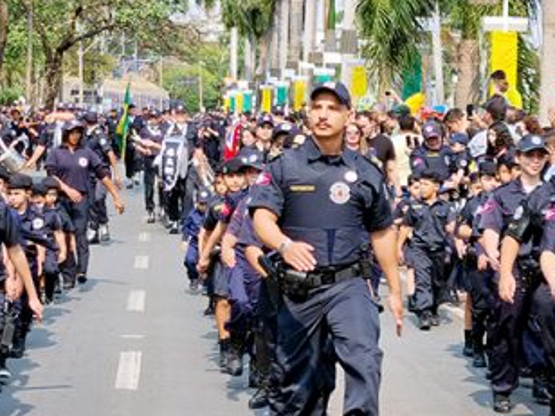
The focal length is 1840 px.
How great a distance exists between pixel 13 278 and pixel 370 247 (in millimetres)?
2648

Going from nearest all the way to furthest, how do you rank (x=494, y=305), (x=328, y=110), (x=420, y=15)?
1. (x=328, y=110)
2. (x=494, y=305)
3. (x=420, y=15)

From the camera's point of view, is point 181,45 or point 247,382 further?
point 181,45

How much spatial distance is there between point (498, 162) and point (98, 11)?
57630mm

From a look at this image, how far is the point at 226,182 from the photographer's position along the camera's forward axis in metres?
14.5

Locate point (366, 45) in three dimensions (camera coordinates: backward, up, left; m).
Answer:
(-37.63, 3.28, -1.80)

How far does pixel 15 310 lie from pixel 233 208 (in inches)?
82.7

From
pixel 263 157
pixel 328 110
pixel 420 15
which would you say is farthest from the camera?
pixel 420 15

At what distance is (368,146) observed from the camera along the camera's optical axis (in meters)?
20.9

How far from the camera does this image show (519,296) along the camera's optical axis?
1240cm

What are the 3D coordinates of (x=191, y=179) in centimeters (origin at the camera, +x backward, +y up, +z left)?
(-2453, 38, 114)

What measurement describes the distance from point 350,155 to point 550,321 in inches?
94.5

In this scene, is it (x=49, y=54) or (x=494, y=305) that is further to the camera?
(x=49, y=54)

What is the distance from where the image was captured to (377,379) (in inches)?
354

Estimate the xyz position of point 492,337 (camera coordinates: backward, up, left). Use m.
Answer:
(-12.98, -0.91, -1.51)

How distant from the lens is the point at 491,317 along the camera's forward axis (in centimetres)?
1401

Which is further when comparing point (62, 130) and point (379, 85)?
point (379, 85)

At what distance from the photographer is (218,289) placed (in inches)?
564

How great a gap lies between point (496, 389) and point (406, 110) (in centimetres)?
1191

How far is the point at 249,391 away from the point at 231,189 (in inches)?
66.6

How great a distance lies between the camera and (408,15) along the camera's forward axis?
34.7 meters

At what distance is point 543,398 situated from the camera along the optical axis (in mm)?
13310

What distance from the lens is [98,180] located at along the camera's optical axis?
83.3ft
